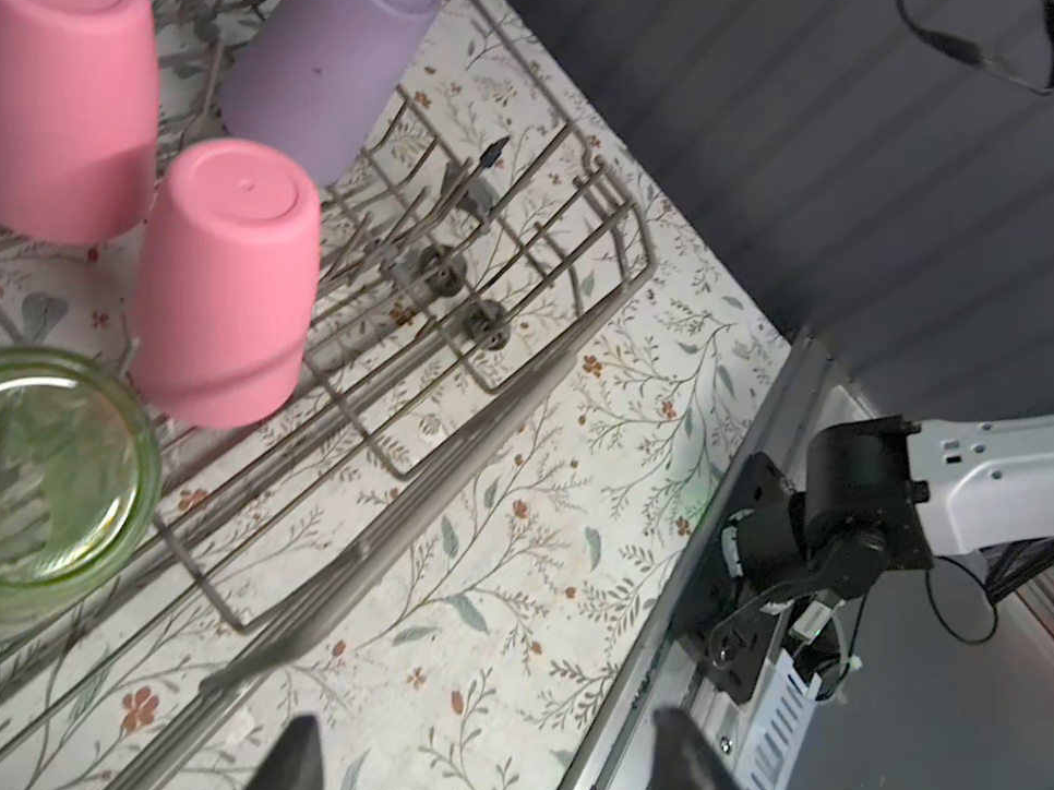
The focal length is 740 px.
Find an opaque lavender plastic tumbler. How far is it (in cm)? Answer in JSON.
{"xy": [314, 75], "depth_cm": 38.1}
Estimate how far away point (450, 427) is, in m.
0.473
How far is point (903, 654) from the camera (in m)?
0.609
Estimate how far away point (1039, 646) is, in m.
0.731
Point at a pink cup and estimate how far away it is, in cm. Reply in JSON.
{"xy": [60, 62], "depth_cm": 28.3}
